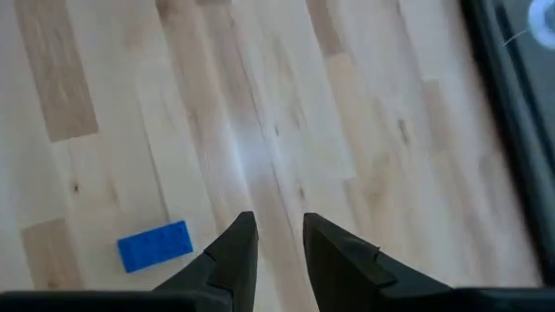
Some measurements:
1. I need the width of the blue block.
About 1.3in across.
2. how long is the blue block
About 2.6in, I think.
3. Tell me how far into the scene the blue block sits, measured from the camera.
Somewhere near 11.7in.
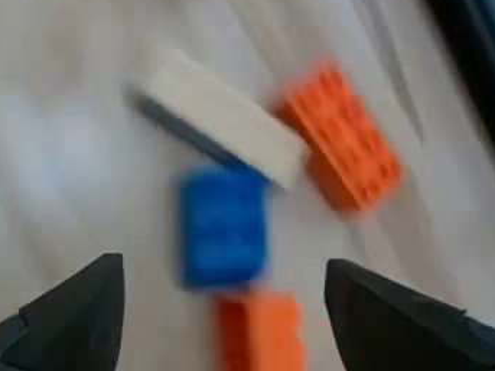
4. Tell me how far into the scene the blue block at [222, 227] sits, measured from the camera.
Somewhere near 7.3in.
